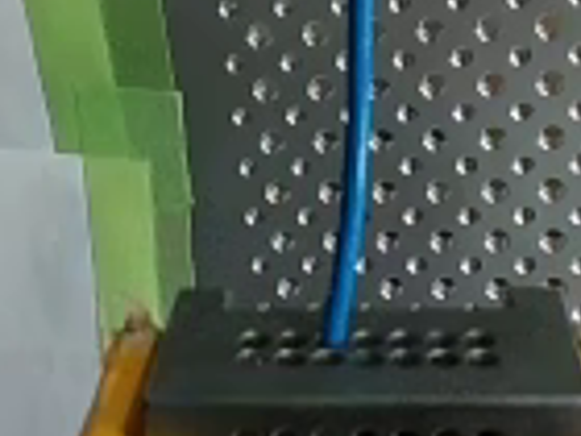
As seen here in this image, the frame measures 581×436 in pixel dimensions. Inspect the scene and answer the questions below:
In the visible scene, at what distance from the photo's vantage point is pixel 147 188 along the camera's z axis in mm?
471

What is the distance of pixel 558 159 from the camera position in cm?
43.4

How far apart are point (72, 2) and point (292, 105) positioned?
8.5 centimetres

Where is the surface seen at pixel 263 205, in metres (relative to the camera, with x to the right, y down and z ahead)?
(-0.010, -0.005, 0.464)

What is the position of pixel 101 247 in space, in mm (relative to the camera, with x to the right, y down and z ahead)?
(-73, 11, 486)

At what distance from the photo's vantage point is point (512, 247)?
0.451 m

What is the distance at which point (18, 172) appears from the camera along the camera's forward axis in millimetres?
480

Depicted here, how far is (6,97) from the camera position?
0.466 meters

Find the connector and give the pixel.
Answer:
(367, 371)

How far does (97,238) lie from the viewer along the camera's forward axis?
1.590 ft

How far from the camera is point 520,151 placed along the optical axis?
436 mm

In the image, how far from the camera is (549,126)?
1.409 ft

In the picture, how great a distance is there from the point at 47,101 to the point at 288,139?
0.090 m
